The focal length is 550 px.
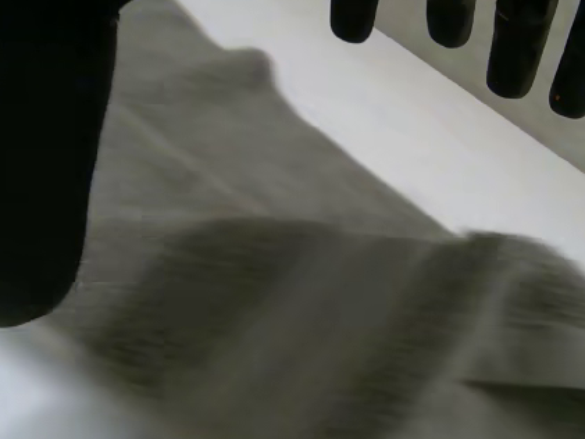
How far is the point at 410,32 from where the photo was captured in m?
0.699

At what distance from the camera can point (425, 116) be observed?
0.567 m

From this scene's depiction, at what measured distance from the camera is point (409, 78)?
0.628 metres

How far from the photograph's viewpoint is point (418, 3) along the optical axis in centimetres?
68.2

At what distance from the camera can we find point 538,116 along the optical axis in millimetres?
634

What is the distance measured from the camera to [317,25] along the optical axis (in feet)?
2.114

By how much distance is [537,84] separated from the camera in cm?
62.2

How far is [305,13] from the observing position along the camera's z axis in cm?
66.2

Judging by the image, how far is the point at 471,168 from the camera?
1.714 feet
